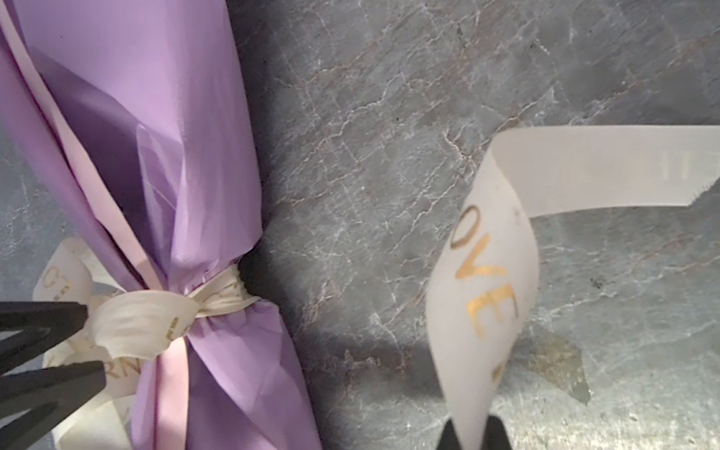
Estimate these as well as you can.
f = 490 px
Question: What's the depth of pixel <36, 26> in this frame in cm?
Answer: Pixel <36, 26> sits about 22.7 cm away.

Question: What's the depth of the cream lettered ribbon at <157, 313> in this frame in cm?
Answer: The cream lettered ribbon at <157, 313> sits about 22.6 cm away.

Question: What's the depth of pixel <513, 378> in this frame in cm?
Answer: Pixel <513, 378> sits about 19.5 cm away.

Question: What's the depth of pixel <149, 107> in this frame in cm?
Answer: Pixel <149, 107> sits about 21.2 cm away.

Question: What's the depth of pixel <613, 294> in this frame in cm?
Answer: Pixel <613, 294> sits about 16.6 cm away.

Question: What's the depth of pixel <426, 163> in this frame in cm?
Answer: Pixel <426, 163> sits about 21.1 cm away.

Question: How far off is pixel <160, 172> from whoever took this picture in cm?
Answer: 25.2 cm, roughly.

